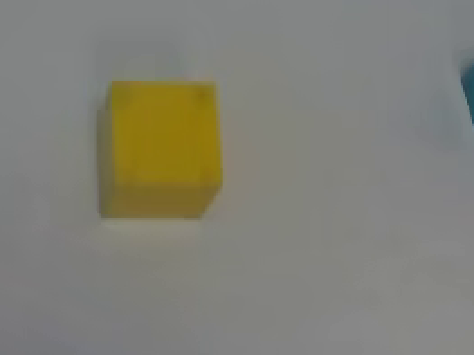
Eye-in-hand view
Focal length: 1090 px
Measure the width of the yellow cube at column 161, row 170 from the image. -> roughly 1.8 in
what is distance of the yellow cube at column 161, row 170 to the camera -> roughly 15.3 in
